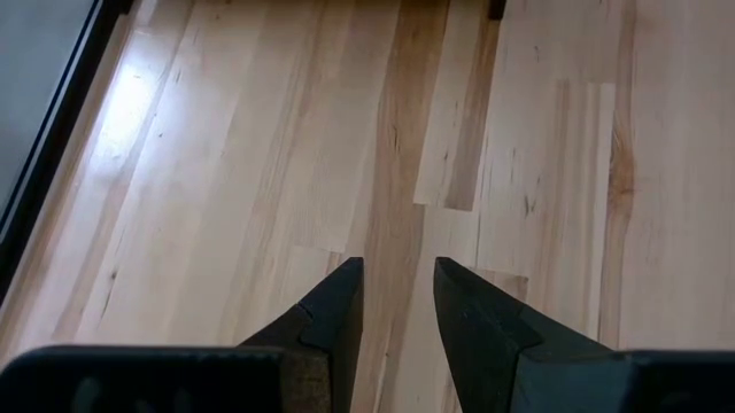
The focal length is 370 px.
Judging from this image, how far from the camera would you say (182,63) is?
1.214 ft

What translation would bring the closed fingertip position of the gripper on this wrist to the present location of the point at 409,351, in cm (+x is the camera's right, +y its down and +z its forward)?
(1.7, 7.9, 14.6)

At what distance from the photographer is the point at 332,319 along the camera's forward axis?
0.222ft

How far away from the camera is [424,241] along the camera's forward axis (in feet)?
0.896

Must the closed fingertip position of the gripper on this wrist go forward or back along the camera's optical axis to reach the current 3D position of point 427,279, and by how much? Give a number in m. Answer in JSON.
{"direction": "forward", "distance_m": 0.156}

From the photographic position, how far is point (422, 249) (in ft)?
0.892

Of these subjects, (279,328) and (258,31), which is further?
(258,31)

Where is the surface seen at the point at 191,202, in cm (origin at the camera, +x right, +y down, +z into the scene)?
(-15.7, -0.6, 32.6)

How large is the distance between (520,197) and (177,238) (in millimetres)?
282

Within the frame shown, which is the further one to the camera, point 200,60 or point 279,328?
point 200,60

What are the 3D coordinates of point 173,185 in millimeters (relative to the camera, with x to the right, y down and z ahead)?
(-177, -22, 335)

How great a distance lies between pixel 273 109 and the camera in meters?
0.332

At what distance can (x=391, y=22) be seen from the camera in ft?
1.077

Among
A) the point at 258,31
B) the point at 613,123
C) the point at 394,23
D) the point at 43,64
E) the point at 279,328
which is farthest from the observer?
the point at 43,64

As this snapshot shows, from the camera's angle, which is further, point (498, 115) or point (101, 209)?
point (101, 209)

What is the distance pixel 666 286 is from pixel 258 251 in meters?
0.285

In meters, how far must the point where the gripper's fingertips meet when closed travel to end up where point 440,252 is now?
0.164

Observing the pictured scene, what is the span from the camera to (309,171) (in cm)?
30.8

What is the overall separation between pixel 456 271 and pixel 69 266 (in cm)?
38.5

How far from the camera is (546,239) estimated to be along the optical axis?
255 millimetres

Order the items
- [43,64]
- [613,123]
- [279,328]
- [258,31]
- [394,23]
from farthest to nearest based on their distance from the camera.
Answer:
[43,64] → [258,31] → [394,23] → [613,123] → [279,328]

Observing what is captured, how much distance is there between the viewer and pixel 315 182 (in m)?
0.305

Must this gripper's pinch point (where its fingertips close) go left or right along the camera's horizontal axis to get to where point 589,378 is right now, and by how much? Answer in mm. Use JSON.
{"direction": "right", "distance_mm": 16}

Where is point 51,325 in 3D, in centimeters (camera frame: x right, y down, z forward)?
(-28.2, 10.2, 32.5)

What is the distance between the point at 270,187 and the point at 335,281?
24.0cm

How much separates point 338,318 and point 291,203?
0.804 feet

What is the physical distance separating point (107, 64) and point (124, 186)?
0.149 metres
